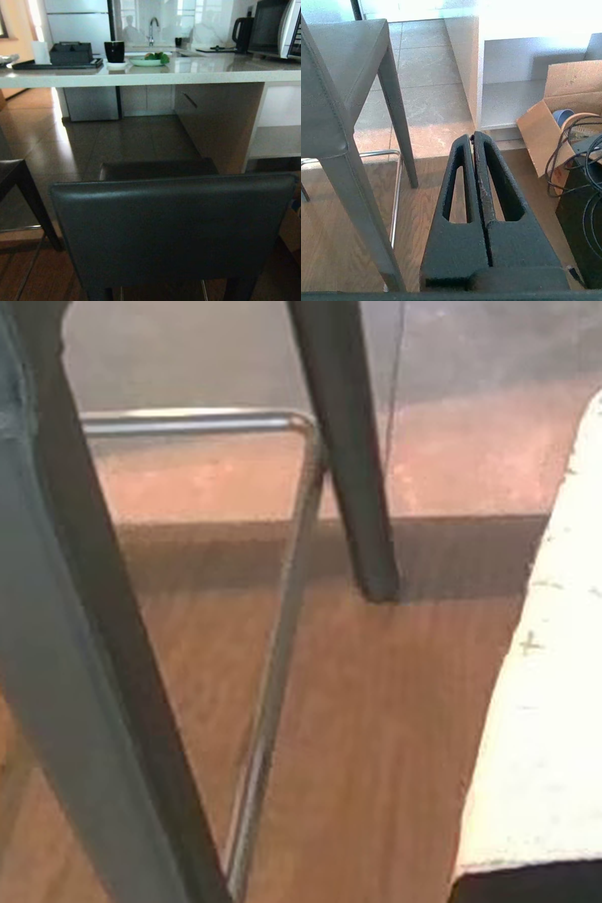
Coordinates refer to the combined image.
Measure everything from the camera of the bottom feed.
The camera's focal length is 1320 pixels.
- Which is closer to where the photo was taken from, the spot at pixel (311, 780) or the spot at pixel (534, 466)?
= spot at pixel (311, 780)
- I need the actual distance from the spot at pixel (385, 837) to the spot at pixel (311, 780), not the on-screen one. (Unit: cm)
= 7.0
- How far does the camera sit from the spot at pixel (439, 867)? (Unit: cm)
= 85.5
- Looking at this photo, what's the depth of the spot at pixel (385, 837)? (Unit: cm)
= 87.5
